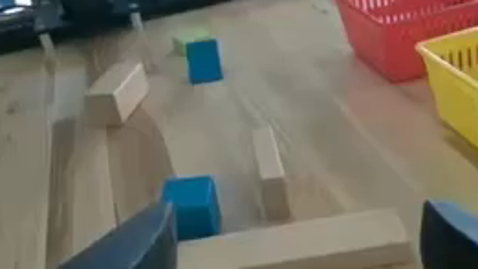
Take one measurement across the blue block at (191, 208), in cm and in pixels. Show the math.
Real span ≈ 3.4 cm
Opposite edges: (186, 179), (197, 236)
Span in pixels = √((197 − 186)² + (236 − 179)²) = 58 px
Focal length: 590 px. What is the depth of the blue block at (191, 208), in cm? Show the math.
Depth = focal length × real span / span in pixels = 590 × 3.4 / 58 = 34.6 cm
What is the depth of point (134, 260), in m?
0.079
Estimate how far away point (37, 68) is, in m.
0.641
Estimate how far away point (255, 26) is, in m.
0.651
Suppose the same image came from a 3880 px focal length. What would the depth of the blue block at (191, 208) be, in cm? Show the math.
Depth = focal length × real span / span in pixels = 3880 × 3.4 / 58 = 227.4 cm
